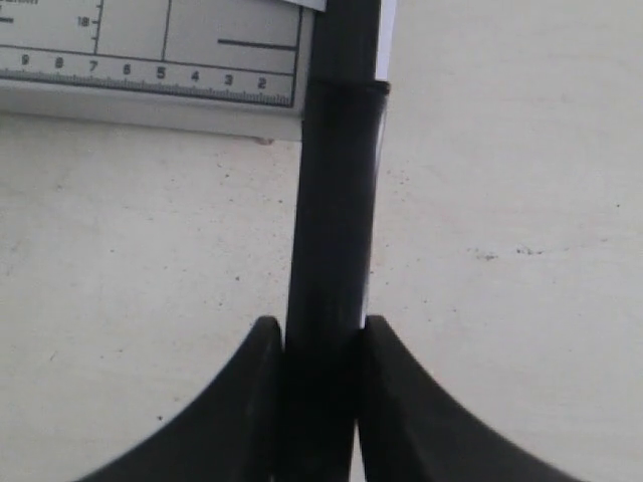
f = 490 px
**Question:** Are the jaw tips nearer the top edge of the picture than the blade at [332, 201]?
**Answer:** nope

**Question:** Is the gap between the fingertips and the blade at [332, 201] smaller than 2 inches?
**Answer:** yep

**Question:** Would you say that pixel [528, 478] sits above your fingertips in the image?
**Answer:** nope

